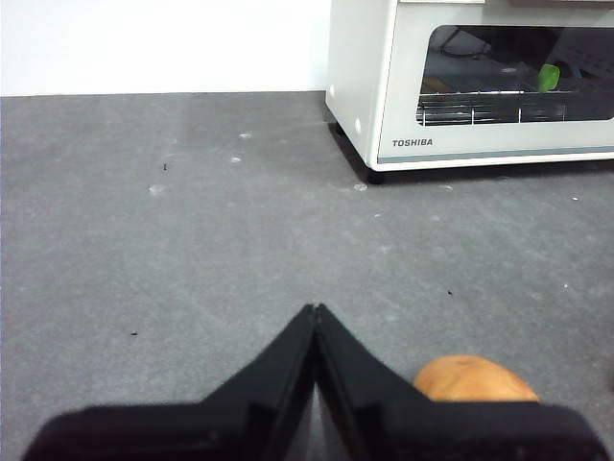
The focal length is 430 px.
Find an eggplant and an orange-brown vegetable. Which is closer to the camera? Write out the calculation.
Eggplant: at (548, 77), depth ≈ 41.8 cm
Orange-brown vegetable: at (475, 379), depth ≈ 18.6 cm
Compare the depths: 18.6 < 41.8
Answer: orange-brown vegetable
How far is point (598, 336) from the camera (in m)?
0.293
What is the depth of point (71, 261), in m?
0.337
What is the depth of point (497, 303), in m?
0.316
